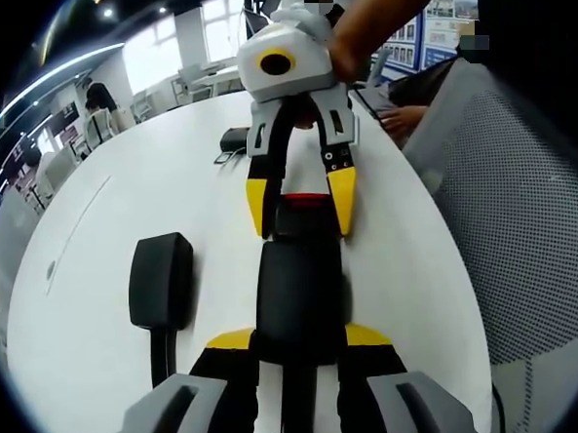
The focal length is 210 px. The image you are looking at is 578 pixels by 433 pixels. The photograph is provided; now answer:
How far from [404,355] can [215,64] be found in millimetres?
4507

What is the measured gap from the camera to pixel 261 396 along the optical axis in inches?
3.45

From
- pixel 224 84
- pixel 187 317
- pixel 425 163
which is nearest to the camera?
pixel 187 317

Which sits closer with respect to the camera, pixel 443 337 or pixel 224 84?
pixel 443 337

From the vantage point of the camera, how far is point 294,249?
12.1cm

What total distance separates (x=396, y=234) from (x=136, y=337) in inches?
9.27

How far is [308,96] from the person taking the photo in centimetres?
16.5

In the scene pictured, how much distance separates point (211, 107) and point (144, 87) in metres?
4.625

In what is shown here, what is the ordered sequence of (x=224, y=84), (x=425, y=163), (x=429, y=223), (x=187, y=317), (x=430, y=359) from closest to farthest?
(x=430, y=359) → (x=187, y=317) → (x=429, y=223) → (x=425, y=163) → (x=224, y=84)

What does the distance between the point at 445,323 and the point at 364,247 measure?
90 millimetres

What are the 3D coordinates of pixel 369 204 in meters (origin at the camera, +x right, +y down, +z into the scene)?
(0.076, -0.012, 0.184)

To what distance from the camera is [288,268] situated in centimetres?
11.4

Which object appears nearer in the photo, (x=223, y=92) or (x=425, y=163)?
(x=425, y=163)

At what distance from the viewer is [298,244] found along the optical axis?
12.3cm

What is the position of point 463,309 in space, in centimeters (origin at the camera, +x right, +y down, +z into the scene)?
(13.3, 6.9, 10.3)

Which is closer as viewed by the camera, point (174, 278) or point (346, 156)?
point (174, 278)

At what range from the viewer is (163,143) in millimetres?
359

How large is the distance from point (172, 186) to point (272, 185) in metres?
0.156

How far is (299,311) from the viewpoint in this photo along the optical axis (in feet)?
0.330

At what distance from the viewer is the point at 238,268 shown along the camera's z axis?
0.151 meters

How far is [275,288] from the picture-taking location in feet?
0.361

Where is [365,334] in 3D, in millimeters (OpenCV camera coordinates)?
(36, 57, 83)

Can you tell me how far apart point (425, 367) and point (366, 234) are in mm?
115
